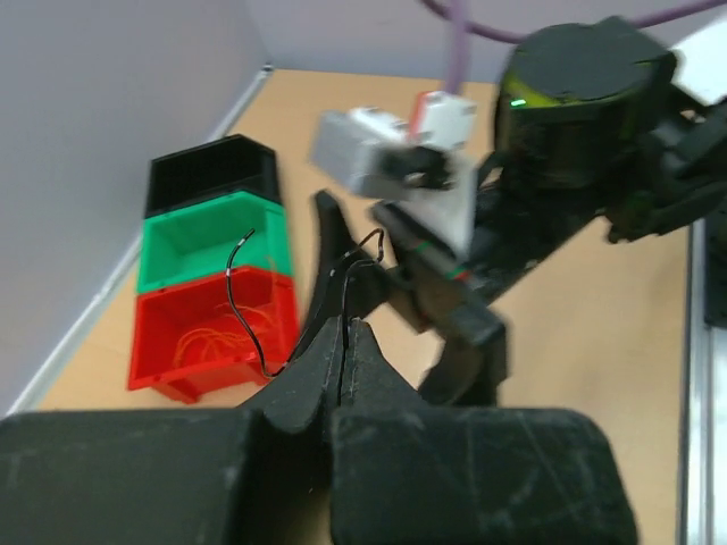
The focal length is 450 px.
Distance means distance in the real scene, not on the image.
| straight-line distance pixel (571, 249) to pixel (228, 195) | 44 cm |
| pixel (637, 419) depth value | 43 cm |
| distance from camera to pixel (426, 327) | 28 cm |
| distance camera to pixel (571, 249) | 54 cm |
